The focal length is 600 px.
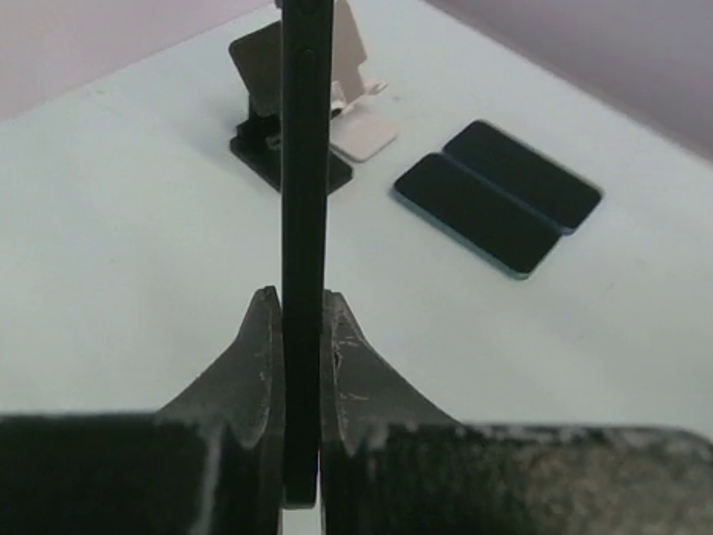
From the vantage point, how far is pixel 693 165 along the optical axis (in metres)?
0.627

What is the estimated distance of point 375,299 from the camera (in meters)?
0.501

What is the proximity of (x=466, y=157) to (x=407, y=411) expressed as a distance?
54.3 cm

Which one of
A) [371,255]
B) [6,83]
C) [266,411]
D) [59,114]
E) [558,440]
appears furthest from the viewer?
[59,114]

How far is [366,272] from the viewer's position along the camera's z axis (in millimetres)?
517

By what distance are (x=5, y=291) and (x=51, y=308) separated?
46 mm

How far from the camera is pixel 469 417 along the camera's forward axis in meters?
0.446

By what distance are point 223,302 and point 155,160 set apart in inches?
7.35

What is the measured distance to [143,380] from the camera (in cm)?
44.2

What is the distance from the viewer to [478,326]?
19.41 inches

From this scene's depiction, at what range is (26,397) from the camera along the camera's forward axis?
1.402ft

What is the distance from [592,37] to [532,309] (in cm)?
37.5

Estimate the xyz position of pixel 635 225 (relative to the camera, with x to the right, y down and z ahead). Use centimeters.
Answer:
(25.7, -4.0, 57.0)

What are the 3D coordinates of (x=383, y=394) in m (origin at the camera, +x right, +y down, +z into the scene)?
(0.004, 0.019, 0.091)

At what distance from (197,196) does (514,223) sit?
29.4 centimetres

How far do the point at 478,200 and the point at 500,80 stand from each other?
0.676 feet

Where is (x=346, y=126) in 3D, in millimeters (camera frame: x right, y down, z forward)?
(-11, -148, 625)

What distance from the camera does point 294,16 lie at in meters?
0.087

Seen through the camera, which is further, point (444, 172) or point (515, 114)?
point (515, 114)

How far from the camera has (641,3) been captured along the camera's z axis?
635 mm

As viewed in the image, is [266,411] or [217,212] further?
[217,212]

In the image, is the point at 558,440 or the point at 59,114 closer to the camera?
the point at 558,440

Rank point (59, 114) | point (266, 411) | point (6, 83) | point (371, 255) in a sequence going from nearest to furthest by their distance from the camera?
point (266, 411), point (371, 255), point (6, 83), point (59, 114)
